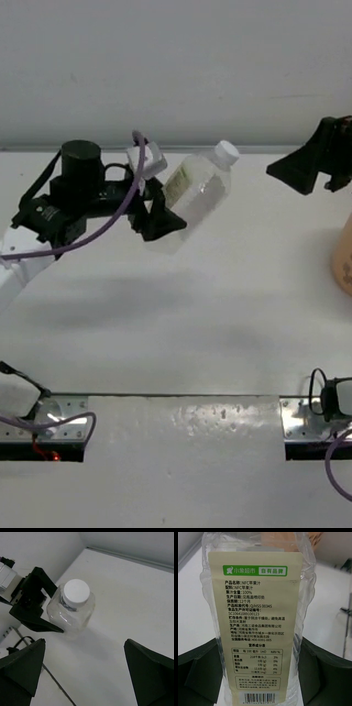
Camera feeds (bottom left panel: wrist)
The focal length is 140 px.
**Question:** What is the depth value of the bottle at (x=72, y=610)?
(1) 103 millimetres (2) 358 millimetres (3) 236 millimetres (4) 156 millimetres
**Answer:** 3

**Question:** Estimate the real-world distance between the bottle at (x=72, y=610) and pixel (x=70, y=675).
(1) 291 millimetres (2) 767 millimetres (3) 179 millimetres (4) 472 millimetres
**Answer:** 4

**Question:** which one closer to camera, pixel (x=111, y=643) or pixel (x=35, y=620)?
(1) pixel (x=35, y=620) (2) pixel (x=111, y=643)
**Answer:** 1

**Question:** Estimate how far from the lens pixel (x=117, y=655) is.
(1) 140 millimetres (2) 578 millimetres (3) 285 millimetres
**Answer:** 2

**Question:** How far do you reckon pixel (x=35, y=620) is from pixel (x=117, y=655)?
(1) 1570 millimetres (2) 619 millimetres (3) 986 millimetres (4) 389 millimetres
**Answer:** 4

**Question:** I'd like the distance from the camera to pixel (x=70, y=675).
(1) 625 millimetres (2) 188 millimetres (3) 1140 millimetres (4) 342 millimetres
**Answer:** 1

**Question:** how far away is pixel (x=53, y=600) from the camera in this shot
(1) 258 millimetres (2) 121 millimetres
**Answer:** 1

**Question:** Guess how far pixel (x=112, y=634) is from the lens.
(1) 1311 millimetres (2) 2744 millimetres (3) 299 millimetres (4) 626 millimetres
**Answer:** 4

